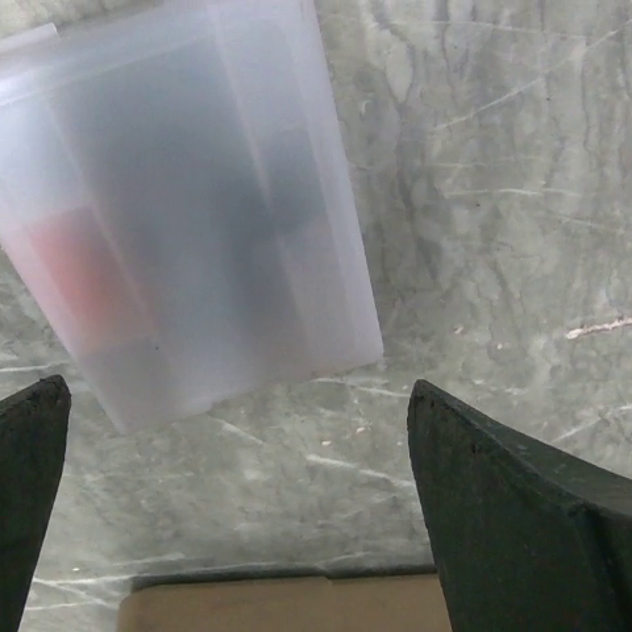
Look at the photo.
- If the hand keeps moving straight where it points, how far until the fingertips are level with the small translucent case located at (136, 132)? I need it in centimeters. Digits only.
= 2.9
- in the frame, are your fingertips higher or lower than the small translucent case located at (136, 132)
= lower
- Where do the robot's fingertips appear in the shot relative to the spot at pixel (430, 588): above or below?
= above
